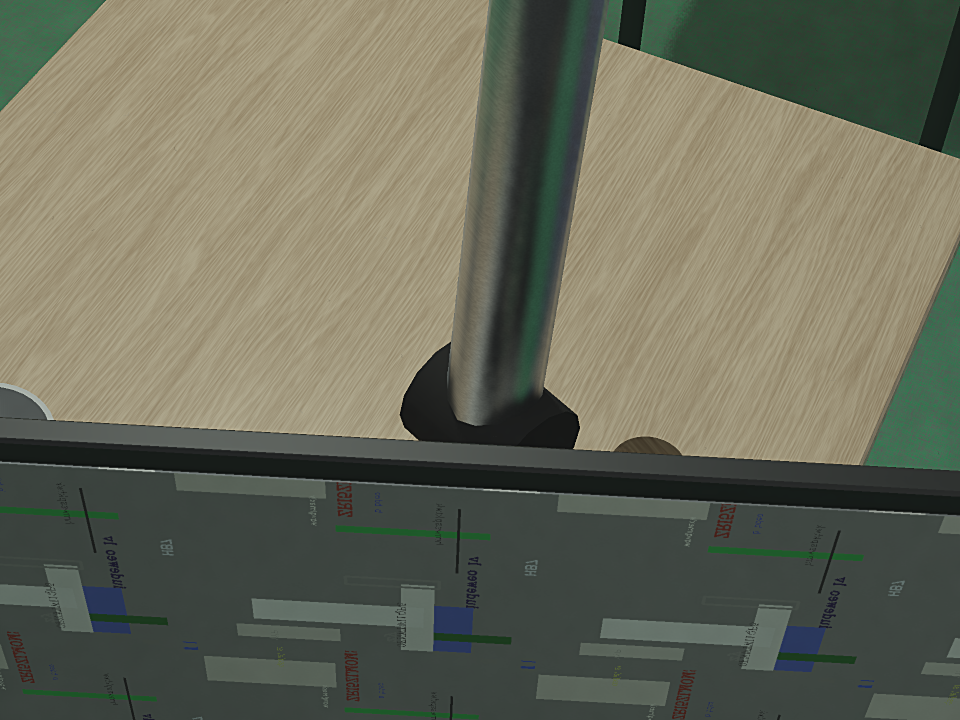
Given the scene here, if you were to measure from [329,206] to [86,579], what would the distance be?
0.718 meters

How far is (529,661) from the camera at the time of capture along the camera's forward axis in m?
0.532

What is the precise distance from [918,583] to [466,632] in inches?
4.91

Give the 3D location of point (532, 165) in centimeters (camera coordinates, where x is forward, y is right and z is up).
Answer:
(74.2, 2.1, 7.8)

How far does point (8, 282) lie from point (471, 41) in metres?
0.373

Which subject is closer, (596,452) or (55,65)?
(596,452)

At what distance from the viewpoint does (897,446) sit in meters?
2.027

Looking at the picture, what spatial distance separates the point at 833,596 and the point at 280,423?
63.5cm

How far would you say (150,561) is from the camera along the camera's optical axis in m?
0.500

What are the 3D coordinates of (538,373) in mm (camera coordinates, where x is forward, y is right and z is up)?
(848, 27, -6)

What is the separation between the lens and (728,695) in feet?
1.776

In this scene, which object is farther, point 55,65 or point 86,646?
point 55,65

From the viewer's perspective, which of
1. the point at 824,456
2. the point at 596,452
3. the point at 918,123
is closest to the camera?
the point at 596,452

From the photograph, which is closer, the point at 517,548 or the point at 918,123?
the point at 517,548

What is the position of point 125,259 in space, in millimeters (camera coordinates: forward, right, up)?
(1173, -224, 64)

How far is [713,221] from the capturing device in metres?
1.211

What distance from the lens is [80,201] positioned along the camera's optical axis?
1.204 metres

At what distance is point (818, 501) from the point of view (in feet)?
1.526

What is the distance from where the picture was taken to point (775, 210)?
3.999 ft

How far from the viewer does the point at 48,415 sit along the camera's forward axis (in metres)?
0.995

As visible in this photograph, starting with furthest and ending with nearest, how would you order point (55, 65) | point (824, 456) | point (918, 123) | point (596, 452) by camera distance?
1. point (918, 123)
2. point (55, 65)
3. point (824, 456)
4. point (596, 452)

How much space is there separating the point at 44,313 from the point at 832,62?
151.5cm

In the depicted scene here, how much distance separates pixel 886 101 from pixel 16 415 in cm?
160.6
